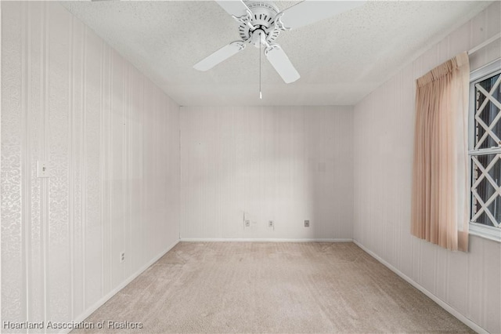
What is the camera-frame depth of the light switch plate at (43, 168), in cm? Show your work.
Edge pixels: (41, 160), (42, 177)
Physical span across the view: about 11.1 cm
Span in pixels = sqrt((42 - 41)^2 + (177 - 160)^2) = 17 px
Focal length: about 230 px
Distance from the camera = focal length * physical span / span in pixels = 230 * 11.1 / 17 = 150.2 cm
